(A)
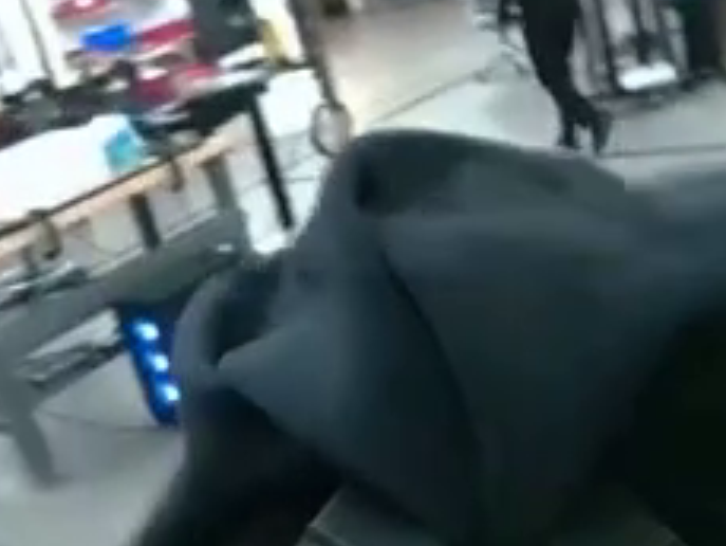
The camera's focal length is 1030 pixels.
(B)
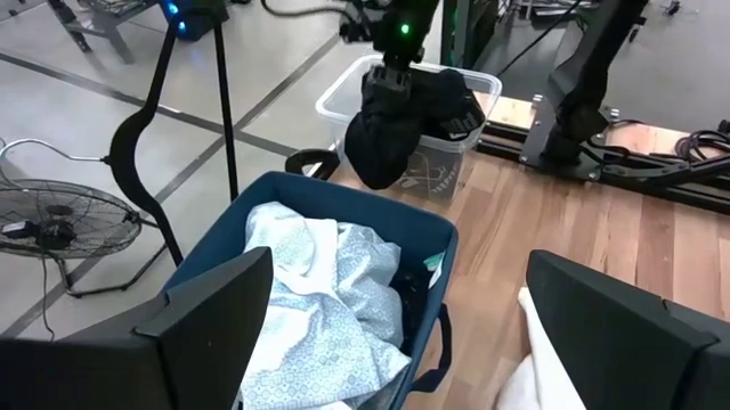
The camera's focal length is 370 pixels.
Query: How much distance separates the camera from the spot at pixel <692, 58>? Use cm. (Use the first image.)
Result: about 502 centimeters
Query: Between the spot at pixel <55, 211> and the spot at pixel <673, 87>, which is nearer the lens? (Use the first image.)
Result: the spot at pixel <55, 211>
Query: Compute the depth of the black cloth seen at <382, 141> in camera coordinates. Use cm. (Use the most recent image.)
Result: about 49 centimeters
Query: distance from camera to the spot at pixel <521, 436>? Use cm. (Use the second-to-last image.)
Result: about 9 centimeters
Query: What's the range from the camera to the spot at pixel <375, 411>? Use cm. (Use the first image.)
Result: about 9 centimeters
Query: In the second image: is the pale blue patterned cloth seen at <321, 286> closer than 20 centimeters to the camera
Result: nope
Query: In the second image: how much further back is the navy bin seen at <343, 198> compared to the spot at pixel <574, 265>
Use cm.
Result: about 40 centimeters
